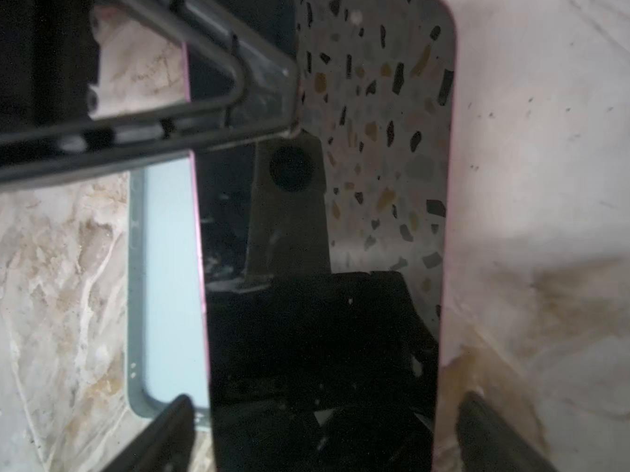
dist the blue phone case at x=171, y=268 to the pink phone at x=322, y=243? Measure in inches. Straight line: 4.1 inches.
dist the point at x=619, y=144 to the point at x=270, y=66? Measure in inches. Straight line: 4.3 inches.
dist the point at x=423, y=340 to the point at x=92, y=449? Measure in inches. Straight line: 7.8 inches.
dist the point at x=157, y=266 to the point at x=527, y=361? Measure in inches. Straight line: 6.9 inches.
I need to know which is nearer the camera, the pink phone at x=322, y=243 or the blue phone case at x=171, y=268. Pretty sure it's the pink phone.
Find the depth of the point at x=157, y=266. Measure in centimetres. 17.6 centimetres or so.
